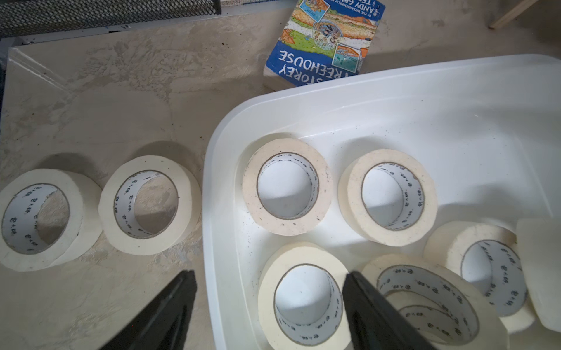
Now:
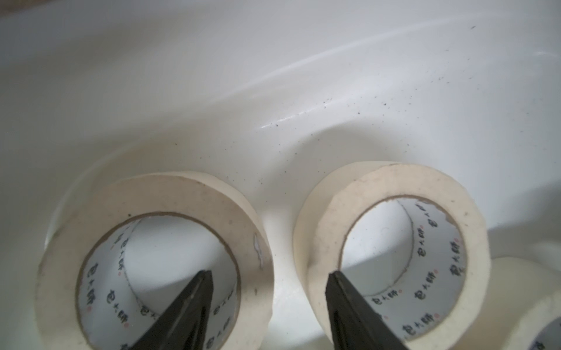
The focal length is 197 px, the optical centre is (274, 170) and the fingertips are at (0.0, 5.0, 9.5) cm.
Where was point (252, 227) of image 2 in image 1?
[325, 164]
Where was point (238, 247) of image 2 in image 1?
[319, 171]
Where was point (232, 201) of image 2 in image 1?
[318, 153]
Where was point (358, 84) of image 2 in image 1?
[373, 120]
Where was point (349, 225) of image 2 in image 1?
[367, 171]
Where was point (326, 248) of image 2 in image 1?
[356, 178]
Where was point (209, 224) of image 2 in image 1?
[309, 160]
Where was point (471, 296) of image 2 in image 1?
[428, 216]
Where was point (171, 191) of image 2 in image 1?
[296, 145]
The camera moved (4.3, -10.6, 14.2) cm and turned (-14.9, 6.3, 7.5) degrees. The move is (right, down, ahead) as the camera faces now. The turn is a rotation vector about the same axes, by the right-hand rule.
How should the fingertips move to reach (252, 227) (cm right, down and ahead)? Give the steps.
Same point in image 1: (325, 164)
Lens distortion: small
Corrected for the turn = (325, 164) rotated by (14.9, -6.3, -7.5) degrees = (300, 106)
Disparity in y = 106 - 227 = -121 px
Pixels from centre = 106 - 170 = -64 px
Depth = (focal length × move down - pixels from centre × move ahead) / disparity = (197 × (-10.6) - (-64) × 14.2) / (-121) = (-2088.2 - (-908.8)) / (-121) = -1179.4 / (-121) = 9.7 cm
Right of the camera = (x - centre x) × depth / focal length = (252 - 274) × 9.7 / 197 = -1.1 cm
Down from the camera = (y - centre y) × depth / focal length = (227 - 170) × 9.7 / 197 = 2.8 cm
Offset = (right, down, depth) - fingertips = (-1.1, 2.8, 9.7) - (0.0, 5.0, 9.5) = (-1.1, -2.2, 0.2) cm
Is that point where the fingertips would close? no
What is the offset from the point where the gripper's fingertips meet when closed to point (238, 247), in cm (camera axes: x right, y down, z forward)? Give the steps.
Same point in image 1: (319, 171)
Lens distortion: small
Corrected for the turn = (319, 171) rotated by (14.9, -6.3, -7.5) degrees = (294, 115)
Disparity in y = 115 - 247 = -132 px
Pixels from centre = 115 - 170 = -55 px
Depth = (focal length × move down - pixels from centre × move ahead) / disparity = (197 × (-10.6) - (-55) × 14.2) / (-132) = (-2088.2 - (-781)) / (-132) = -1307.2 / (-132) = 9.9 cm
Right of the camera ≈ -1.8 cm
Down from the camera ≈ 3.6 cm
Offset = (right, down, depth) - fingertips = (-1.8, 3.6, 9.9) - (0.0, 5.0, 9.5) = (-1.8, -1.4, 0.4) cm
Is that point where the fingertips would close? maybe
